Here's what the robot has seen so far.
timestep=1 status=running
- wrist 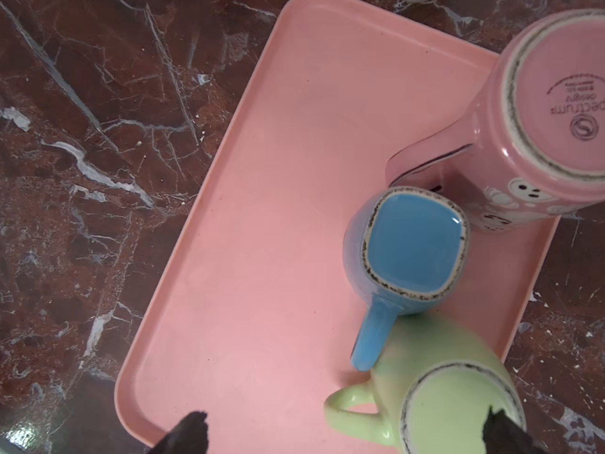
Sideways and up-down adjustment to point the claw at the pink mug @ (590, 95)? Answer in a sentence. Move the gripper 11.6 cm right and 8.0 cm up.
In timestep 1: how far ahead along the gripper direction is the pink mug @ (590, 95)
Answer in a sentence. It's 9.5 cm.
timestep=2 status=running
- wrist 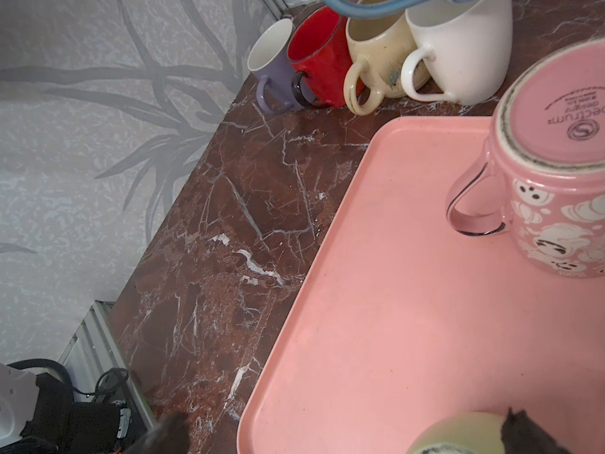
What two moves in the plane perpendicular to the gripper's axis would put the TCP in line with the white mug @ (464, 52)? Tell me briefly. About 10.7 cm right and 10.5 cm up.
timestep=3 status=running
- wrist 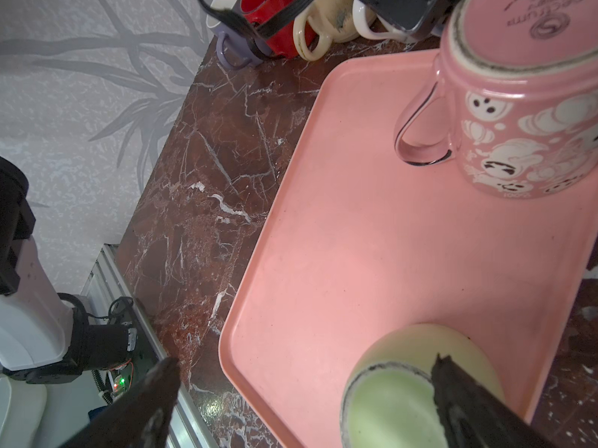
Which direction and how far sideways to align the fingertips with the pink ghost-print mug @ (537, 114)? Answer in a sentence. I'd say 10.3 cm right.
